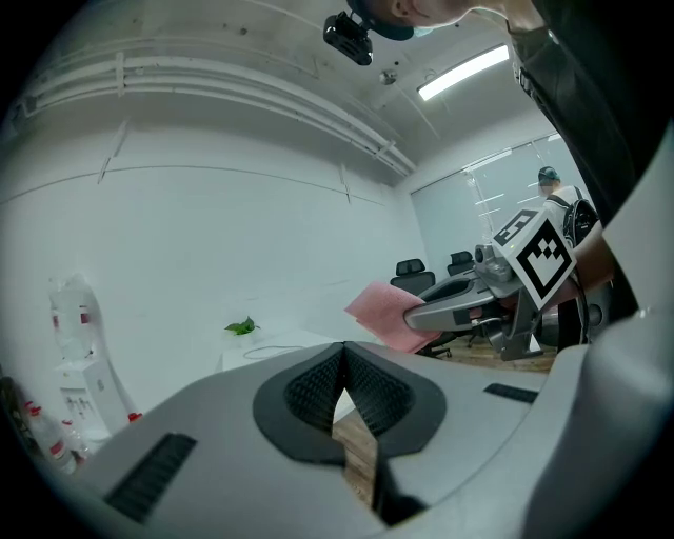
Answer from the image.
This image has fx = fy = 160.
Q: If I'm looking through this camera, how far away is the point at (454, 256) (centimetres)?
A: 209.7 centimetres.
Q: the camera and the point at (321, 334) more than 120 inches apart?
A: Nope.
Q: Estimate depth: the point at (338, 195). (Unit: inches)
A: 73.0 inches.
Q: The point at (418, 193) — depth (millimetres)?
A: 2566 millimetres.
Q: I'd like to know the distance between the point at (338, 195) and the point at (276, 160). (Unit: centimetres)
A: 81.6 centimetres.
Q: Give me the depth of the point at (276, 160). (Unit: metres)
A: 1.363 metres.
